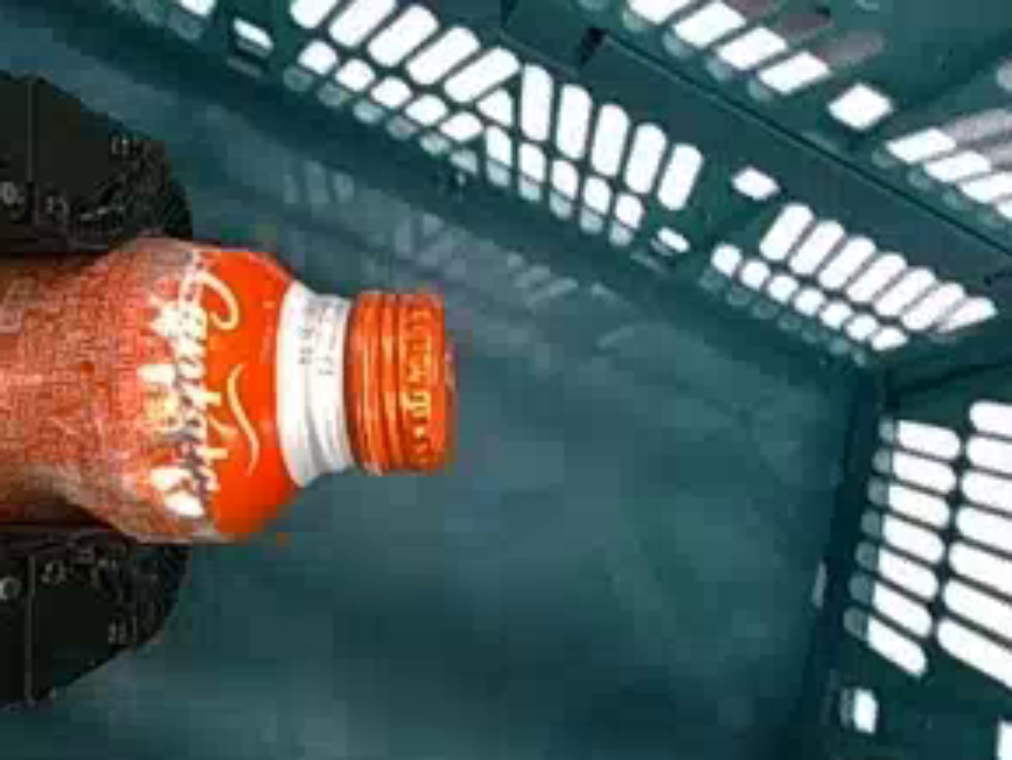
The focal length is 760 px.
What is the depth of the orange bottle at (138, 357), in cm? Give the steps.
Physical size ≈ 5.7 cm
Edge pixels: (138, 239), (138, 537)
Size in the image = 537 - 239 = 298 px
Distance from the camera = focal length * physical size / size in the image = 760 * 5.7 / 298 = 14.5 cm
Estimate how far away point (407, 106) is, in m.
0.264
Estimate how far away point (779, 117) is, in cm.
21.5
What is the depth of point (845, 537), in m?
0.317
